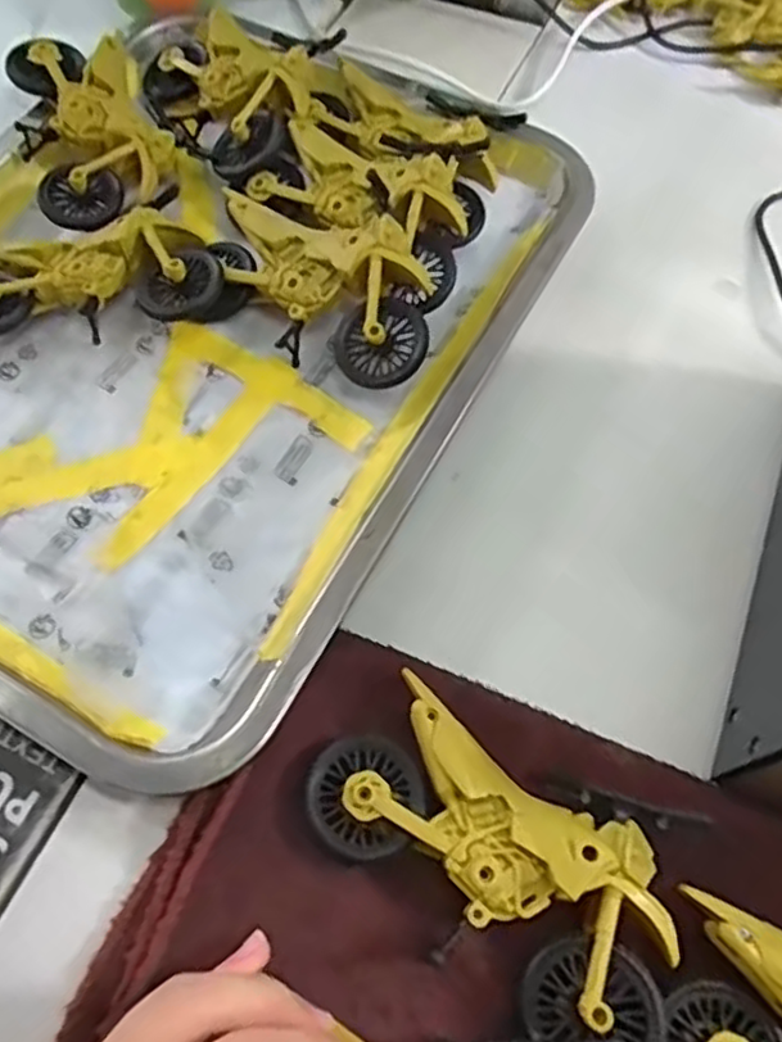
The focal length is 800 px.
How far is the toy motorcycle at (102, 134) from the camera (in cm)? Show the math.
Edge pixels: (38, 38), (97, 230)
Actual size ≈ 9.6 cm
Size in pixels = √((97 - 38)² + (230 - 38)²) = 201 px
Depth = focal length · actual size / size in pixels = 800 · 9.6 / 201 = 38.2 cm
